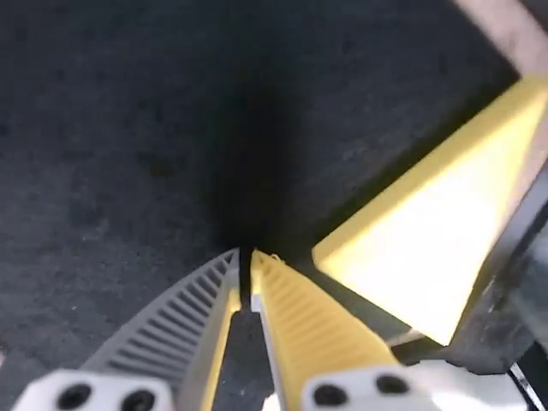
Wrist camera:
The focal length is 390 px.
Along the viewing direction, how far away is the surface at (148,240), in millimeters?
114 millimeters
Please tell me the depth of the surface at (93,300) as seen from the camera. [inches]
5.0 inches
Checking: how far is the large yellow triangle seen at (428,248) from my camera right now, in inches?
4.6 inches
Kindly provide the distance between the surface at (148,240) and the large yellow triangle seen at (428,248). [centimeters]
8.3 centimeters
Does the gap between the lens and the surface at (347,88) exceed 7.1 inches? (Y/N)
N
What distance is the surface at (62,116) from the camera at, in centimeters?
9.0 centimeters
